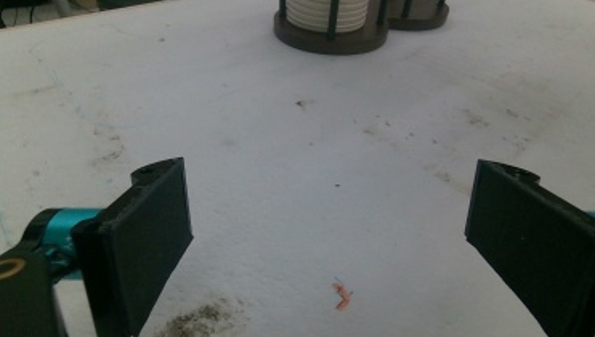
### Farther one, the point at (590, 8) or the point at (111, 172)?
My answer is the point at (590, 8).

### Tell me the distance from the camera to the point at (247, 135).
The point at (247, 135) sits about 8.1 in away.

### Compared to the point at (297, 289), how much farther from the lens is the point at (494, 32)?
Around 8.9 in deeper.

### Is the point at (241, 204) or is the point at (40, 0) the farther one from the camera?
The point at (40, 0).

